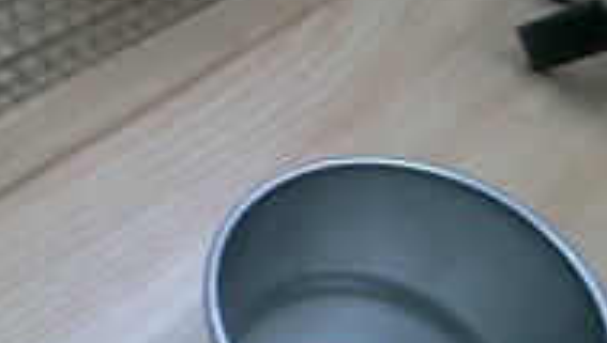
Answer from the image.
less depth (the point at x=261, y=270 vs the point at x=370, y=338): The point at x=261, y=270
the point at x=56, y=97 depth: 28.9 centimeters
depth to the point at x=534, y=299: 16.1 centimeters
